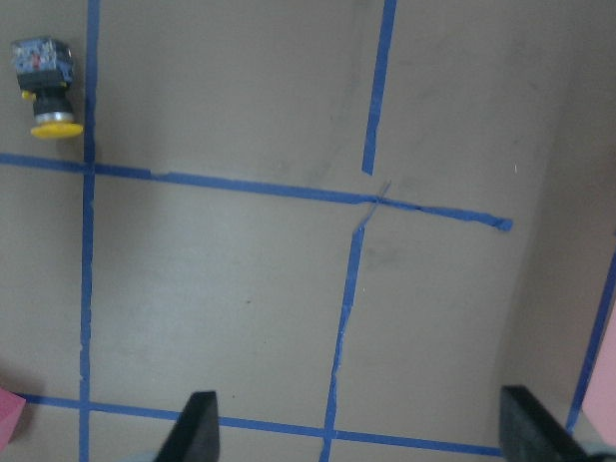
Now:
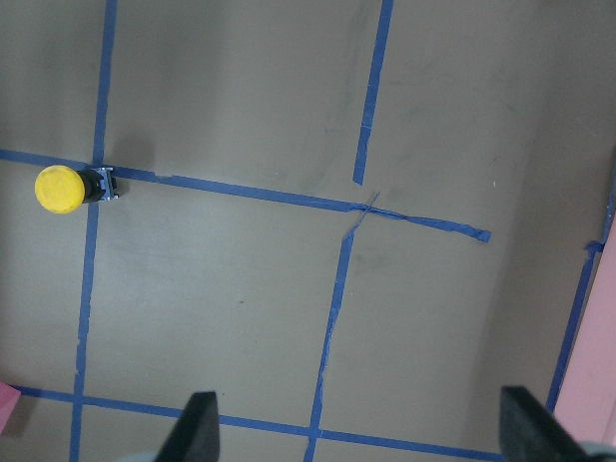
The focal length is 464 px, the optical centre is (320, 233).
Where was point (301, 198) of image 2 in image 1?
[306, 191]
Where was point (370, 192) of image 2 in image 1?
[381, 182]
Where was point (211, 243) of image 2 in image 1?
[213, 242]
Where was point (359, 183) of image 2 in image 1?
[369, 173]
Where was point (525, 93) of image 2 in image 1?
[549, 68]
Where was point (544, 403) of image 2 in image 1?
[571, 398]
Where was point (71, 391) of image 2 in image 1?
[77, 398]
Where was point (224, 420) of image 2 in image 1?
[236, 423]
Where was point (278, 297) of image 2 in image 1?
[286, 296]
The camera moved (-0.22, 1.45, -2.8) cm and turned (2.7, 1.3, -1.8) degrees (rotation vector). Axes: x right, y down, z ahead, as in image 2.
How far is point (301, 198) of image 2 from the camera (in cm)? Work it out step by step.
In image 1: (306, 191)
Lens distortion: small
Without the rotation = (306, 191) rotated by (-2.7, -1.3, 1.8) degrees = (296, 212)
Disparity in y = 212 − 198 = 14 px
Pixels from centre = 212 − 233 = -21 px
Depth = (focal length × move down − pixels from centre × move ahead) / disparity = (464 × 1.45 − (-21) × (-2.8)) / 14 = (672.8 − 58.8) / 14 = 614 / 14 = 43.9 cm
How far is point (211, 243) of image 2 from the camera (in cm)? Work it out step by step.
In image 1: (213, 242)
Lens distortion: small
Without the rotation = (213, 242) rotated by (-2.7, -1.3, 1.8) degrees = (201, 260)
Disparity in y = 260 − 243 = 17 px
Pixels from centre = 260 − 233 = 27 px
Depth = (focal length × move down − pixels from centre × move ahead) / disparity = (464 × 1.45 − 27 × (-2.8)) / 17 = (672.8 − (-75.6)) / 17 = 748.4 / 17 = 44.0 cm
